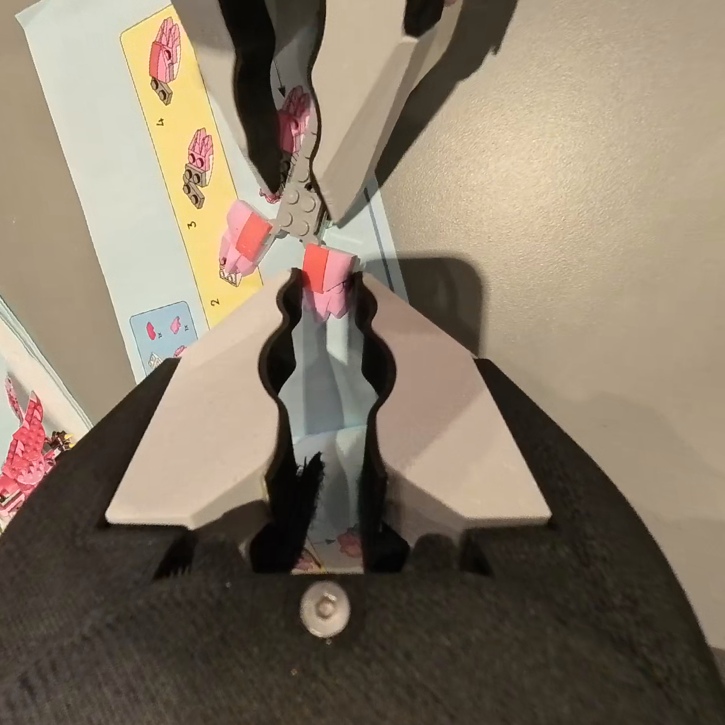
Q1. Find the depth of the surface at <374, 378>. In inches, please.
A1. 4.3 in

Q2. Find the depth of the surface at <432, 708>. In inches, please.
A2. 1.9 in

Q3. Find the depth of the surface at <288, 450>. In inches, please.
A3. 3.1 in

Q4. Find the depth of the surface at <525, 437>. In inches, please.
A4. 3.2 in

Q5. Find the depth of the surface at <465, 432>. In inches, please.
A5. 3.2 in

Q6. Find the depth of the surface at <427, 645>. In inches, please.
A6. 2.0 in

